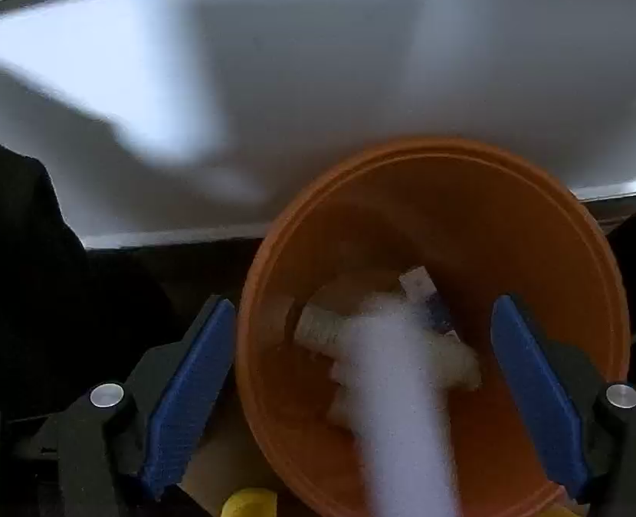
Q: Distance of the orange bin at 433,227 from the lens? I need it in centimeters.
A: approximately 39.8 cm
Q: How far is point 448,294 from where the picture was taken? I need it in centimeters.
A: approximately 47.2 cm
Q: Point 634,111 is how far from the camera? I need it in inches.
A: approximately 10.0 in
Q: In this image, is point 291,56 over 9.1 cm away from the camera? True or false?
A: true
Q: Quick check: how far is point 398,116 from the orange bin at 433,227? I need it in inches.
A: approximately 6.6 in
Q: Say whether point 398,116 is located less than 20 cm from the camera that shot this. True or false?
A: false
